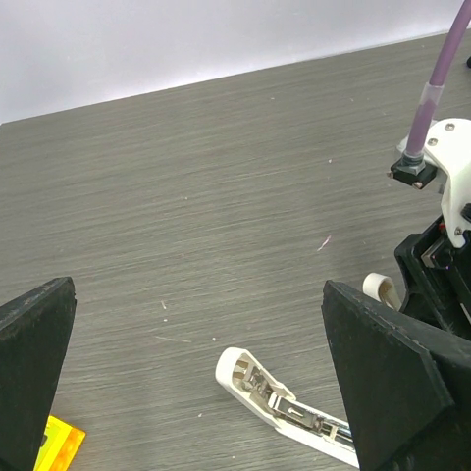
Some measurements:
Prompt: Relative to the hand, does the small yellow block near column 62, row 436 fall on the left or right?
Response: That's left.

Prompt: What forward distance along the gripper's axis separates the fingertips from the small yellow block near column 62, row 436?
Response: 0.8 inches.

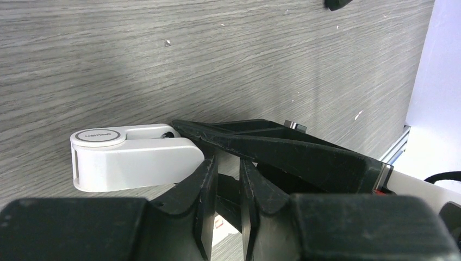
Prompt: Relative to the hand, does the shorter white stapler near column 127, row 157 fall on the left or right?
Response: That's left.

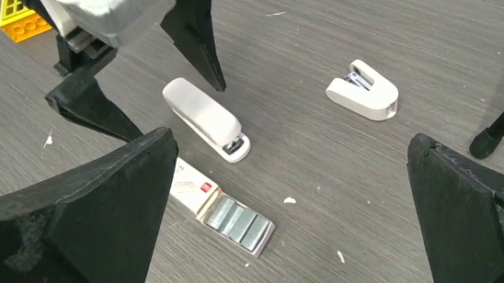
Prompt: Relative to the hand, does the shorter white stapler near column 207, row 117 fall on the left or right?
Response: That's left.

